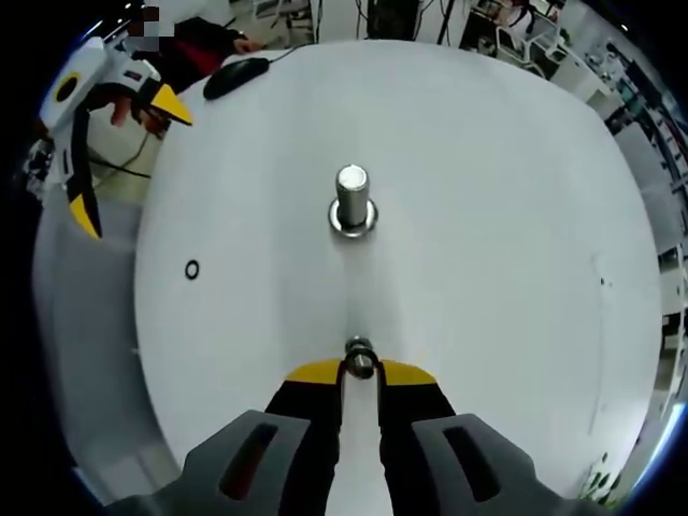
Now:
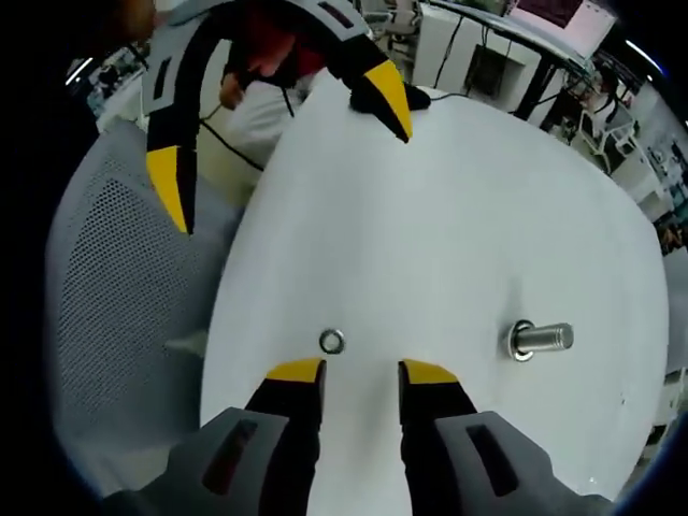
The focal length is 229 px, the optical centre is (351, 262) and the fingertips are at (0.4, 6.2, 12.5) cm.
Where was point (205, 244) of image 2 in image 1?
[115, 246]
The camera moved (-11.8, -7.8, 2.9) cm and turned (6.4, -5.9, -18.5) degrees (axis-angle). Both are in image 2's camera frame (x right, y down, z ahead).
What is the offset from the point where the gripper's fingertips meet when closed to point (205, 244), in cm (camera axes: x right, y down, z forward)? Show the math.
Match in image 1: (115, 246)
Lens distortion: too large to triangulate
Depth ≈ 17.7 cm
Right of the camera ≈ -13.3 cm
Down from the camera ≈ -1.7 cm
Offset = (right, down, depth) - fingertips = (-13.3, -1.7, 17.7) - (0.4, 6.2, 12.5) = (-13.7, -7.9, 5.2) cm
Between the fingers? no
